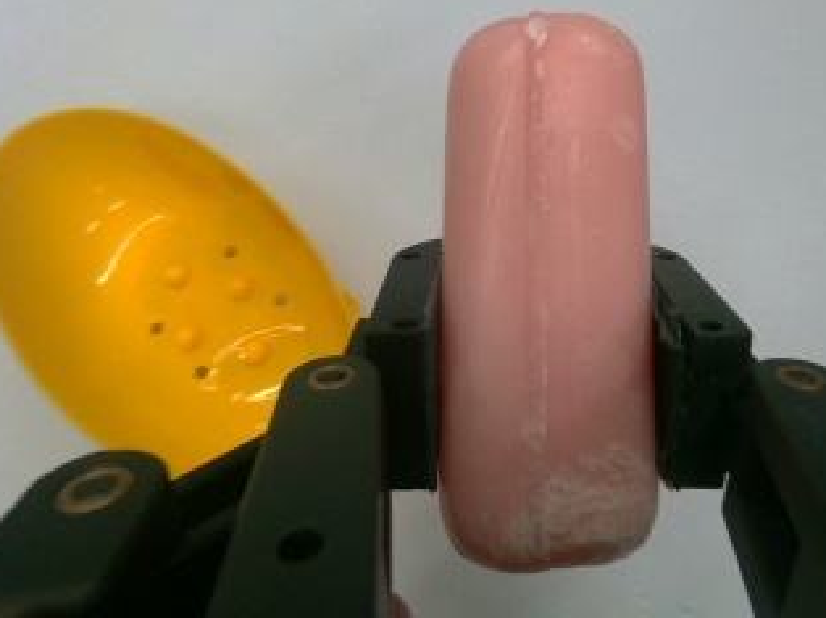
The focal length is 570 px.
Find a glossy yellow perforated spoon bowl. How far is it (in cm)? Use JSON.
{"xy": [167, 295], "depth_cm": 17.6}
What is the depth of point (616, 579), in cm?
18.1
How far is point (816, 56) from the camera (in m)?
0.235
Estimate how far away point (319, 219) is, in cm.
21.0
